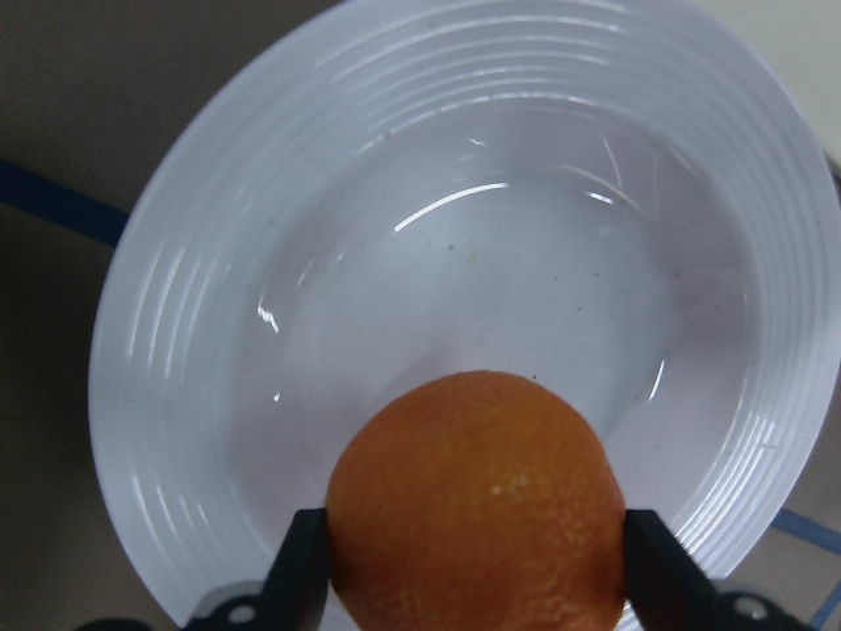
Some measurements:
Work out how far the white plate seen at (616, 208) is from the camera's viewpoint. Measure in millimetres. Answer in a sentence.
That's 187 millimetres.
